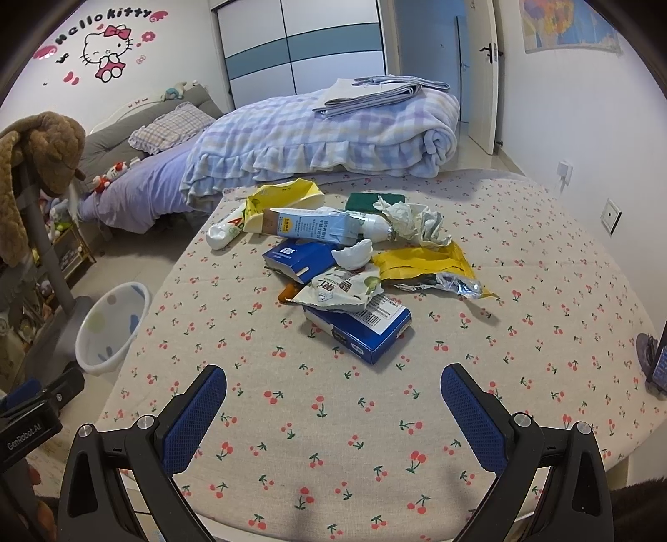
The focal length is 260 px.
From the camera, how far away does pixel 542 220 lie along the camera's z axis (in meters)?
0.349

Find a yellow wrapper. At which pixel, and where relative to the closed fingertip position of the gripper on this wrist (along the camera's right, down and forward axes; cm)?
(425, 263), offset (10.0, -7.0, 14.6)

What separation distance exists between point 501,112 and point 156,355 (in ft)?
7.978

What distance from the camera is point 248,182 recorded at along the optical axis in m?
0.523

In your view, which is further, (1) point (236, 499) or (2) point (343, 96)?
(2) point (343, 96)

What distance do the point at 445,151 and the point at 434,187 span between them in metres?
0.081

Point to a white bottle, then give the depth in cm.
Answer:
[223, 234], 35.9 cm

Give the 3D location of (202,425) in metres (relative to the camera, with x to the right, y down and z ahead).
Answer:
(-0.051, 0.051, 0.080)

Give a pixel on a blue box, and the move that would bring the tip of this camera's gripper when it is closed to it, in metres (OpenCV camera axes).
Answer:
(367,329), offset (0.026, -0.005, 0.088)

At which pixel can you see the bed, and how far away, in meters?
(317,134), 0.427 meters

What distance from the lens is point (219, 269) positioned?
0.340 metres

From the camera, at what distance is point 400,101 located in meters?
0.378

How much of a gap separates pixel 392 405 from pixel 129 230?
142.1cm

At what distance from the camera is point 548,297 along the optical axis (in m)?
0.237

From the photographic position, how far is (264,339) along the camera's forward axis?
0.819ft

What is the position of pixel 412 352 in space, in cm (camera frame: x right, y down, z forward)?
(7.0, 5.4, 22.2)

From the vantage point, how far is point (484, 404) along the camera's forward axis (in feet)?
0.238

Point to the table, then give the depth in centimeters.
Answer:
(542, 259), 28.3 centimeters

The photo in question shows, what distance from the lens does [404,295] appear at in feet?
0.889

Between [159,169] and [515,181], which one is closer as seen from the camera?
[515,181]

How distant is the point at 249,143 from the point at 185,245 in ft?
2.379

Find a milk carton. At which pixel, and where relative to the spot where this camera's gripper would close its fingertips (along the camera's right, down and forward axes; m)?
[317, 227], offset (-0.023, -0.113, 0.162)

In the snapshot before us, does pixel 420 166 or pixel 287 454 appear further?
pixel 420 166
